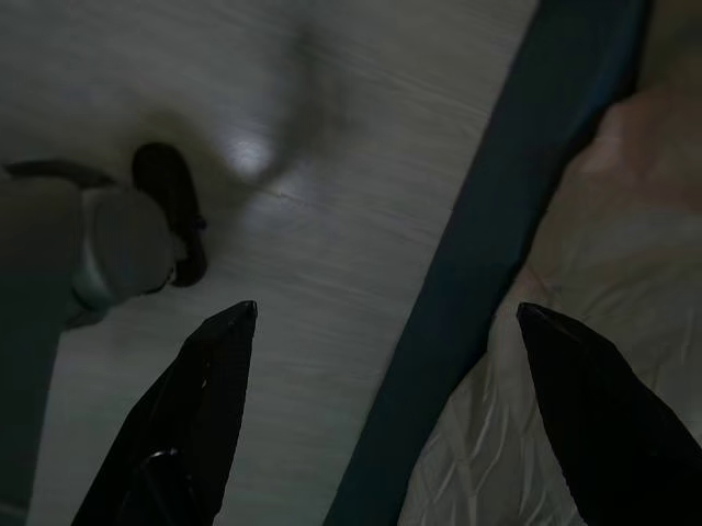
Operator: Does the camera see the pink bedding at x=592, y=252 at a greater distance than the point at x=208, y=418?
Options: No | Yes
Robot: Yes
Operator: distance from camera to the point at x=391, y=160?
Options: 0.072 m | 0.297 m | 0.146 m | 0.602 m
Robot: 0.602 m
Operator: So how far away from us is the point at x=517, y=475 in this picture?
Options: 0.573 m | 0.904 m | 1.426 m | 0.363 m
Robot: 0.363 m
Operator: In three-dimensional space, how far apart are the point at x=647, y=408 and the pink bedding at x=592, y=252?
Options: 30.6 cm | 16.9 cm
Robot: 30.6 cm
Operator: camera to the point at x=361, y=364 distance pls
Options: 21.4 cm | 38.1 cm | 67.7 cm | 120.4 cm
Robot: 67.7 cm
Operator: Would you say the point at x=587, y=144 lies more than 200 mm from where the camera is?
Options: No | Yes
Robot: Yes
